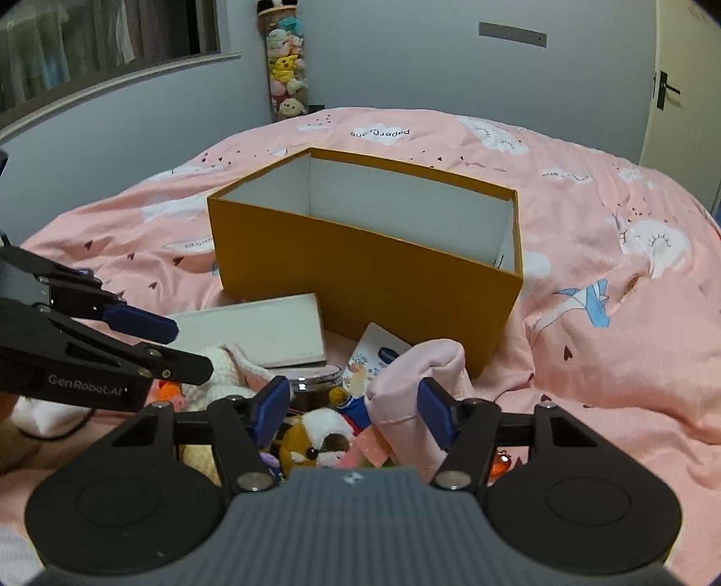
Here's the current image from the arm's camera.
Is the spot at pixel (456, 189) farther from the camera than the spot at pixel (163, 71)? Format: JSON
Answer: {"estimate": false}
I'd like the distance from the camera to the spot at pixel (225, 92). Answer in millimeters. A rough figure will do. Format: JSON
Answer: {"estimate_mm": 1660}
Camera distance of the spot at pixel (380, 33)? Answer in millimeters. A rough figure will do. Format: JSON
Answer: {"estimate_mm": 1660}
